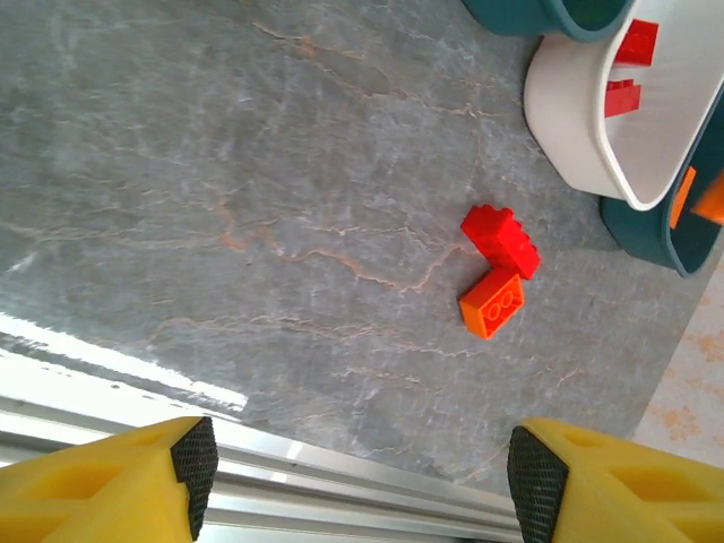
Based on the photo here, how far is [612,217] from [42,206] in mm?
445

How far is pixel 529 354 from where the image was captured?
0.43 meters

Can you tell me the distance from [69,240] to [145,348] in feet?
0.20

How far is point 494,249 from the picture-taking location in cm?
31.7

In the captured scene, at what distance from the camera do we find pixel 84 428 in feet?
0.66

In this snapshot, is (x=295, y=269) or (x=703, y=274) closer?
(x=295, y=269)

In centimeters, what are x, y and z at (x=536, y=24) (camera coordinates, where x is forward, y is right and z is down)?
(23.8, 9.7, -13.4)

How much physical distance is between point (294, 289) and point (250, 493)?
13.2 cm

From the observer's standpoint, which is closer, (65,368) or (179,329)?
(65,368)

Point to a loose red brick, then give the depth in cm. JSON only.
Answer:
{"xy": [500, 238], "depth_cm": 29.8}

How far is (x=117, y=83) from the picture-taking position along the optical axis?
0.568ft

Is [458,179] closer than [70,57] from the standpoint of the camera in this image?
No

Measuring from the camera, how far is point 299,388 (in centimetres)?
26.9

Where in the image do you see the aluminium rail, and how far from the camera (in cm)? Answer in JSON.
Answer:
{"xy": [68, 402], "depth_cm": 19.3}

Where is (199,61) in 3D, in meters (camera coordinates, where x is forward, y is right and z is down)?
(0.189, -0.067, -0.090)

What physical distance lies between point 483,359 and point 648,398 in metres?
0.48

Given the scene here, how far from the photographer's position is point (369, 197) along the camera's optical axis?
0.26 metres

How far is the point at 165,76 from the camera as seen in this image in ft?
0.60

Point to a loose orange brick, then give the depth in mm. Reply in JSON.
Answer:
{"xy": [491, 302], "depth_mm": 330}

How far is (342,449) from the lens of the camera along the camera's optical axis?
30.7 cm
